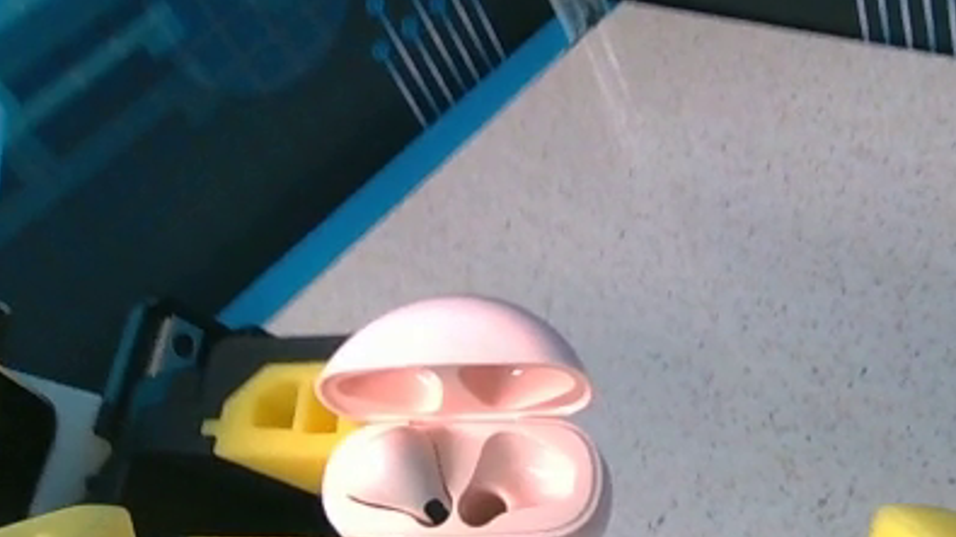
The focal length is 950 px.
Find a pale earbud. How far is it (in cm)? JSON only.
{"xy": [398, 477], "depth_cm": 15.9}
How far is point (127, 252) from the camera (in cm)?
78.8
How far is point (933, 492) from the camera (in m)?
0.467
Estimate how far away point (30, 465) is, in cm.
17.2
